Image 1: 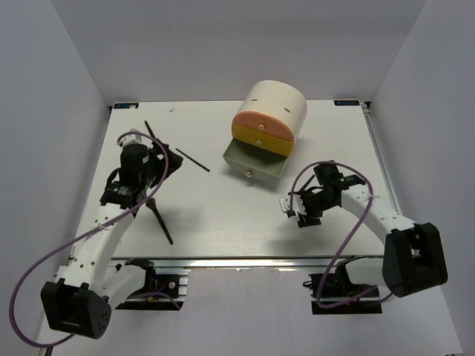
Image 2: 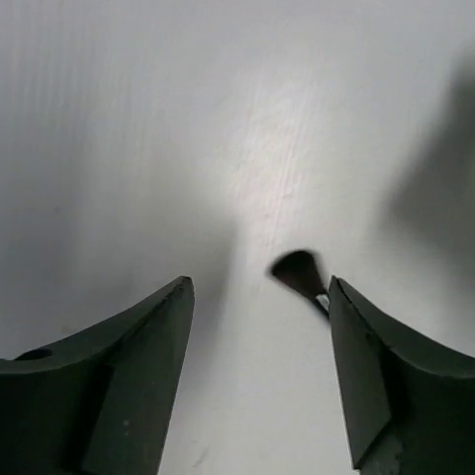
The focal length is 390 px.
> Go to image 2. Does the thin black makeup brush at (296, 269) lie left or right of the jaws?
Right
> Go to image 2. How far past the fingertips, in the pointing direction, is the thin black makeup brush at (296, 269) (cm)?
6.6 centimeters
